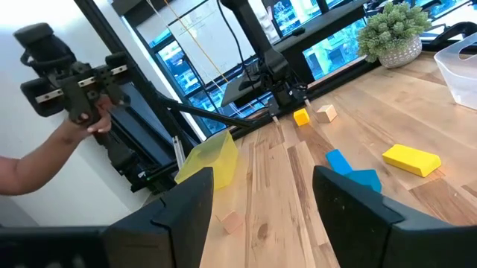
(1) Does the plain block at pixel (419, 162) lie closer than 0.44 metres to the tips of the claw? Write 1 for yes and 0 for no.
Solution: 1
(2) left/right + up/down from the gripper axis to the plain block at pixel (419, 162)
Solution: 0.208 metres right, then 0.081 metres down
